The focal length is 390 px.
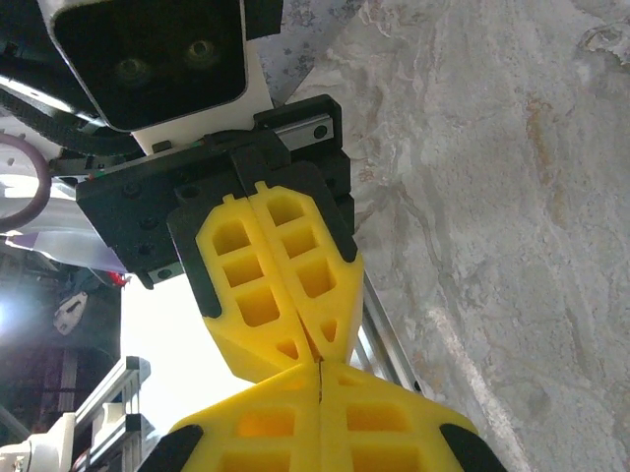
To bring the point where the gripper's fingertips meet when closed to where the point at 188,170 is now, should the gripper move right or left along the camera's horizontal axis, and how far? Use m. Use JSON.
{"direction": "left", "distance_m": 0.044}

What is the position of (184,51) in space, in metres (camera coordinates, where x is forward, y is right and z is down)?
(0.091, -0.032, -0.044)

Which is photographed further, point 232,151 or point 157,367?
point 157,367

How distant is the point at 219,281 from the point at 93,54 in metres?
0.062

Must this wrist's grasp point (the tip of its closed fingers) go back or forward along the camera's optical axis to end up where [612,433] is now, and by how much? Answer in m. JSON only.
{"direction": "forward", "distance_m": 0.141}

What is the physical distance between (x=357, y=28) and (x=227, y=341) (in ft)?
1.735

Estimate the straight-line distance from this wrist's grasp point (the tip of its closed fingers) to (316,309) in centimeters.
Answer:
1.9

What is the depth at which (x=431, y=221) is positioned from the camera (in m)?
0.364

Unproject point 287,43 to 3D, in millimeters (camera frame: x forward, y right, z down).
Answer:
(596, -45, -299)

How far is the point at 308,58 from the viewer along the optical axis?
623mm

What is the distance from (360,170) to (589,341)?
0.909 ft

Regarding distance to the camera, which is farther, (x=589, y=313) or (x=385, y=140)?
(x=385, y=140)

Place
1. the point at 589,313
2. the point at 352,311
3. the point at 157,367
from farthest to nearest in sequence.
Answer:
the point at 157,367
the point at 589,313
the point at 352,311

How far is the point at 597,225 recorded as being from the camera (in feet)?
0.877

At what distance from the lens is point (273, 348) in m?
0.100

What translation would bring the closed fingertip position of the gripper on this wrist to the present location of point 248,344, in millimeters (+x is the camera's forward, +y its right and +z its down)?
(7, -19, -7)

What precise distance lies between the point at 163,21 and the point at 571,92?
0.327 metres

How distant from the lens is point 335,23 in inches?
23.38

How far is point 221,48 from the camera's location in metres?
0.095

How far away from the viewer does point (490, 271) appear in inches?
12.31

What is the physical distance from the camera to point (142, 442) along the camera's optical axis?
0.657 meters

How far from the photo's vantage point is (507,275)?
30.2 cm

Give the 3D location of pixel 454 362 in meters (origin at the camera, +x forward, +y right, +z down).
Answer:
(0.315, 0.113, 0.105)

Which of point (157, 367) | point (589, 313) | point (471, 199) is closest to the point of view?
point (589, 313)

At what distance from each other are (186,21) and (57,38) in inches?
1.05

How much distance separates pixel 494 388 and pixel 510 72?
27.3 cm

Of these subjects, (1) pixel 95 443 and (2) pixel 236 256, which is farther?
(1) pixel 95 443
